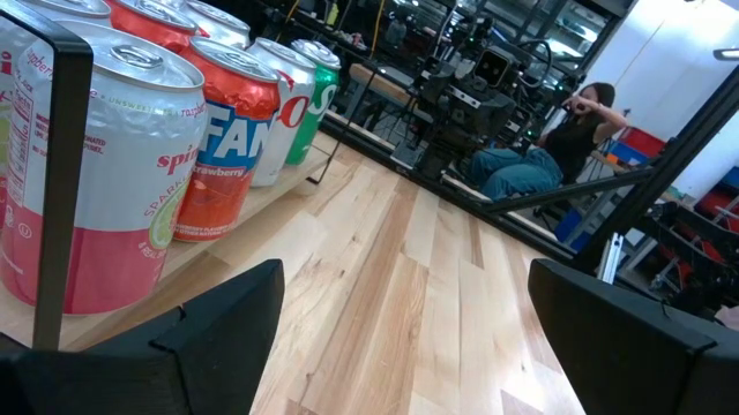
(1) Estimate the depth separation of the spot at [432, 336] relative to the spot at [203, 333]. (Unit: millimetres)
Solution: 331
(2) Camera distance of the spot at [411, 198], in millimetres?
Solution: 719
(3) How do the spot at [344, 354] and the spot at [229, 331] compare, which is closer to the camera?
Solution: spot at [229, 331]
